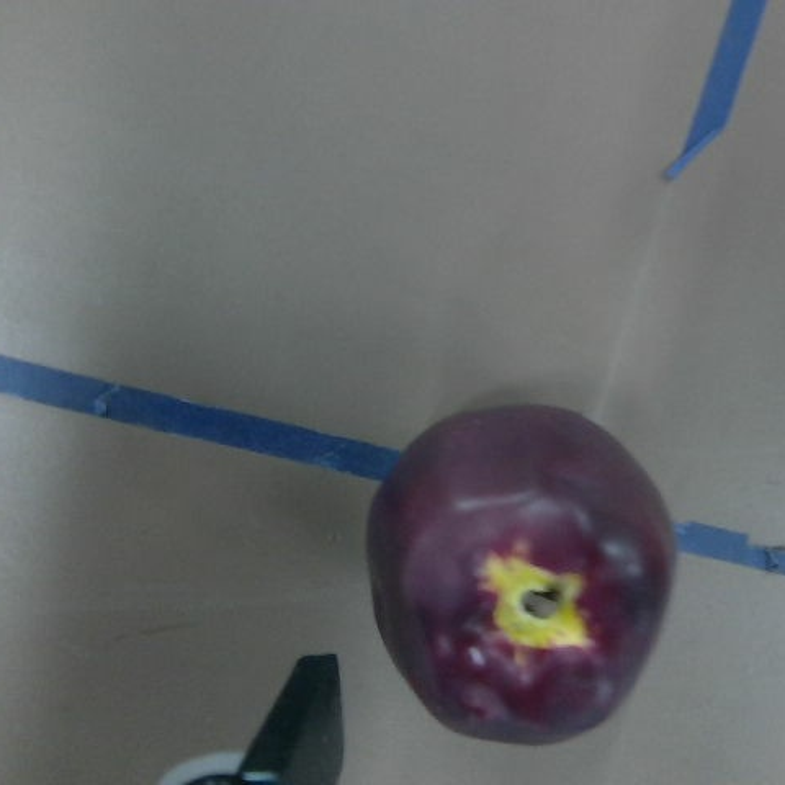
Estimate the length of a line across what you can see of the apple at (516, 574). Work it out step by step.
True span ≈ 7.2 cm
Endpoints: (370, 574), (672, 574)
Span in the image = 672 - 370 = 302 px
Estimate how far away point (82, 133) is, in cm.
19.0
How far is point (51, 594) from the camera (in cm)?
20.8
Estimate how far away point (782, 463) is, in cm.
23.2
